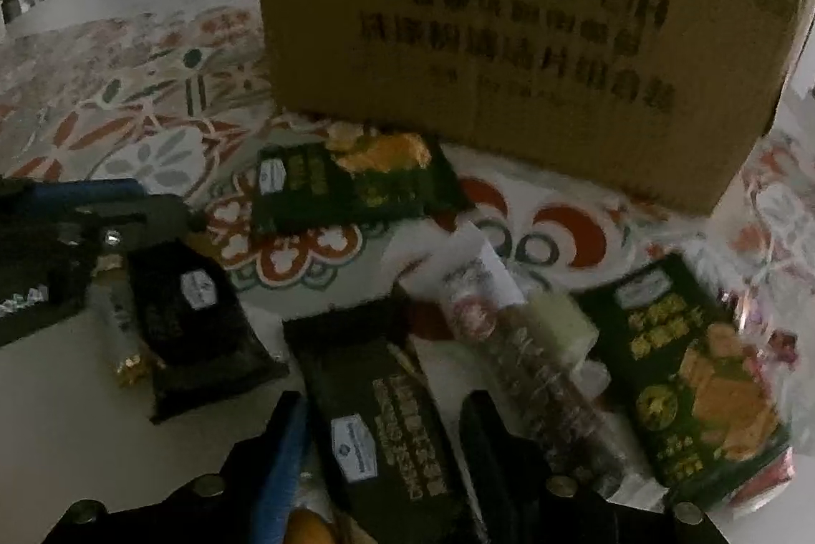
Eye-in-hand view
The small black packet located at 200,337 is the target. Which way does the dark packet located at 387,175 have to move in the image to reach it, right or left?

left

On screen, must the box located at 583,4 move down or up to reach the dark packet located at 387,175?

down

in the image, relative to the small black packet located at 200,337, is the box located at 583,4 left or right?

right

With respect to the image's vertical axis, is the dark packet located at 387,175 displaced down or up from the small black packet located at 200,337?

up

